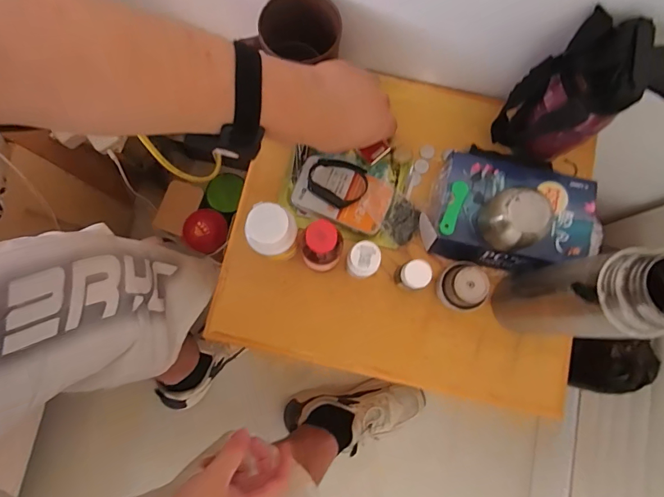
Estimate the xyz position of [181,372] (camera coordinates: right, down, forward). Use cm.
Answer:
(-28.1, 23.2, 78.0)

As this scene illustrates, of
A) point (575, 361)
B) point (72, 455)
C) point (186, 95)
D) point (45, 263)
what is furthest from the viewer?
point (72, 455)

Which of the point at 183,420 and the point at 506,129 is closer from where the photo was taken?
the point at 506,129

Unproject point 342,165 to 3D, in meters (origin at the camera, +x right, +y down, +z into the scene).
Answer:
(0.012, -0.094, 0.474)

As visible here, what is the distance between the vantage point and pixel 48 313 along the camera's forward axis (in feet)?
1.400

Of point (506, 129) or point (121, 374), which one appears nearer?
point (506, 129)

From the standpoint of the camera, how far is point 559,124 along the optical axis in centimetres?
39.7

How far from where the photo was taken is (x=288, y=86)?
34.7cm

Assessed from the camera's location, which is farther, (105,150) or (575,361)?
(575,361)

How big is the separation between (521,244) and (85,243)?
18.43 inches

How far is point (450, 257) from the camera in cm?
47.7

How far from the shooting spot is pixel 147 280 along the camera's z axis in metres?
0.511

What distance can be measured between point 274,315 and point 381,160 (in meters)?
0.222

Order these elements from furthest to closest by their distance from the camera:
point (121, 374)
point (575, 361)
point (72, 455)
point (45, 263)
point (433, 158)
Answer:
point (72, 455) > point (575, 361) > point (121, 374) > point (433, 158) > point (45, 263)

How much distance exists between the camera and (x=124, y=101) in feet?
0.934

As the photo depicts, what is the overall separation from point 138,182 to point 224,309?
0.576 metres

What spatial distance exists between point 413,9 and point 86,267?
0.434m

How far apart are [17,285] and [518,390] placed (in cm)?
54.3

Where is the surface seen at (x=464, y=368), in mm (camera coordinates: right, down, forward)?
(148, 135, 466)

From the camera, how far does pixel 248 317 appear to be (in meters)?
0.474

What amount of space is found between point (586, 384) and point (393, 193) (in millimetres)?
495

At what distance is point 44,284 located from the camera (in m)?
0.426

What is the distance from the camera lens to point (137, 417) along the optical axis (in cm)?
91.7
